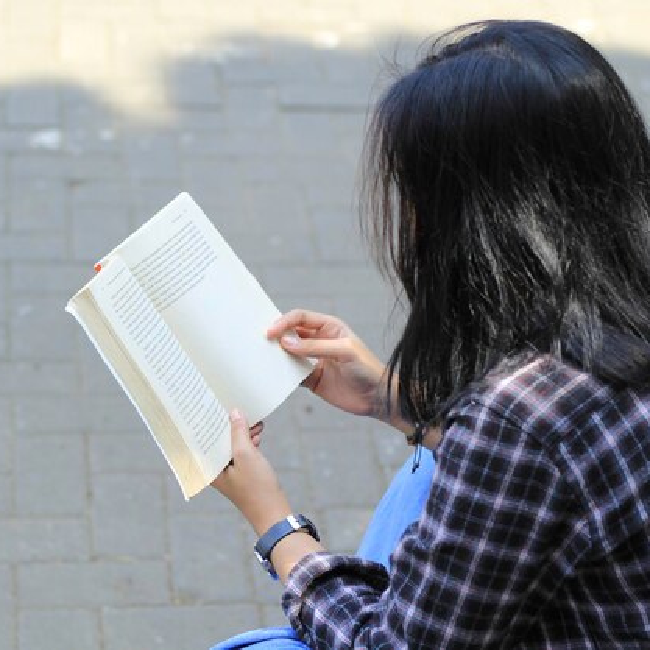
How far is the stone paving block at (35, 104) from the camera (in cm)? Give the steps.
Edges: (6, 106), (57, 106)
Physical size ≈ 15.9 cm
Size in pixels = 57 - 6 = 51 px
Focal length ≈ 1380 px
Distance = focal length * physical size / size in pixels = 1380 * 15.9 / 51 = 430.2 cm
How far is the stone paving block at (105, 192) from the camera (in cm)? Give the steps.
Edges: (71, 191), (130, 194)
Physical size ≈ 17.1 cm
Size in pixels = sqrt((130 - 71)^2 + (194 - 191)^2) = 59 px
Distance = focal length * physical size / size in pixels = 1380 * 17.1 / 59 = 400.0 cm
